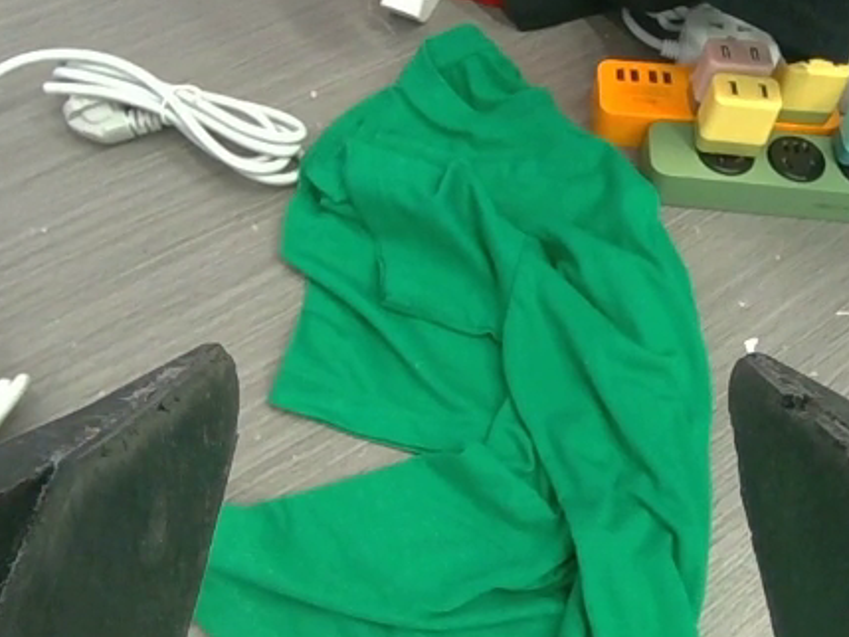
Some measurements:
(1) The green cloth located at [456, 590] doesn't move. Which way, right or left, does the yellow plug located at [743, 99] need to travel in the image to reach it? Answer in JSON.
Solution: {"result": "left"}
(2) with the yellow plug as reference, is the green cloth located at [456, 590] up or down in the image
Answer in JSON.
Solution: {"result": "down"}
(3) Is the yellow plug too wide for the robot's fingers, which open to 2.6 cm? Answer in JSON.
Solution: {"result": true}
